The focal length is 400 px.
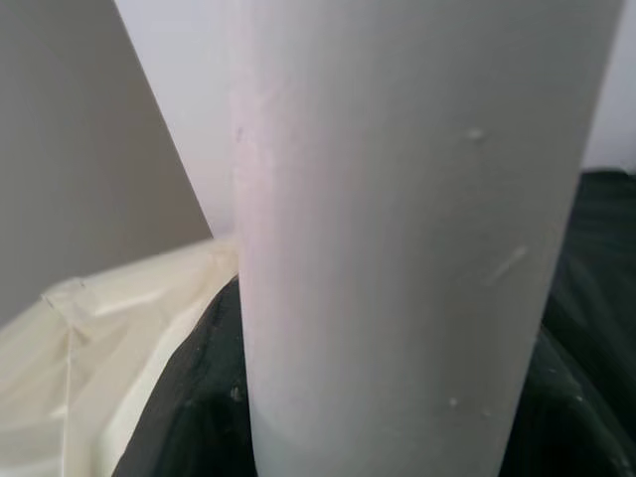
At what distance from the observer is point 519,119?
0.158 ft

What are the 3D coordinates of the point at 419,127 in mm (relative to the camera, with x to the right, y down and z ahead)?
(12, -12, 46)

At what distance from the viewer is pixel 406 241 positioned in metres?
0.05

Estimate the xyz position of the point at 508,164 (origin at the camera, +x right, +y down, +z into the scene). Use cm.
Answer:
(2.4, -0.9, 5.0)

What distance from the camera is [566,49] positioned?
0.05 metres

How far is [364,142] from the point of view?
0.156 feet

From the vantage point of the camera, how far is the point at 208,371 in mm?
60

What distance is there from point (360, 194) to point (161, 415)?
4.2 centimetres

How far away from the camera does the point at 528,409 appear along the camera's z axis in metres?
0.06

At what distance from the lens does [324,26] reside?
0.04 meters

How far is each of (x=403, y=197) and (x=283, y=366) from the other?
0.03m

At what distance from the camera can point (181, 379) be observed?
61 millimetres

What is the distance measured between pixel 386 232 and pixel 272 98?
0.074ft

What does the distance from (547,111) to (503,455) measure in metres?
0.05

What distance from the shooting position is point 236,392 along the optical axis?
60 mm

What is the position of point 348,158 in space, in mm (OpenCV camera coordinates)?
(4, -9, 49)

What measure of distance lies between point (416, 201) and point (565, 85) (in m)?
0.02
